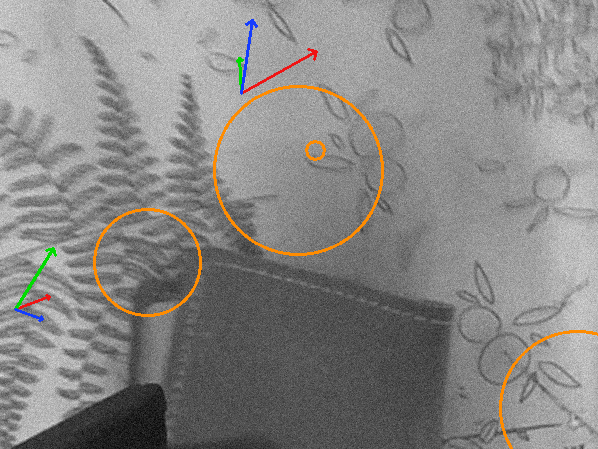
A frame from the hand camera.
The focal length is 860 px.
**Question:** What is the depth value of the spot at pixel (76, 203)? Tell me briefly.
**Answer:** About 22.5 centimetres.

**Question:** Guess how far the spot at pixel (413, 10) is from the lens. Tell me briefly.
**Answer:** Roughly 20.5 centimetres.

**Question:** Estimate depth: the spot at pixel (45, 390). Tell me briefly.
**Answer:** I'd say 22.4 centimetres.

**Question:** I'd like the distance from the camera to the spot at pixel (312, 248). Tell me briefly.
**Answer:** About 20.8 centimetres from the camera.

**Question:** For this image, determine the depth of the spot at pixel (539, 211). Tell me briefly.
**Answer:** The spot at pixel (539, 211) sits about 19.5 centimetres away.

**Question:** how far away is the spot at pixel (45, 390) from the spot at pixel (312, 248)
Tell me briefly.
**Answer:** It's about 7.8 centimetres.

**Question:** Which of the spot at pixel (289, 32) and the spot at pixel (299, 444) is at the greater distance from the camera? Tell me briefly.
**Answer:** The spot at pixel (289, 32) is the more distant one.

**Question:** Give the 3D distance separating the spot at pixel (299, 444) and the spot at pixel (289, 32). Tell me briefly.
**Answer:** I get 9.8 centimetres.

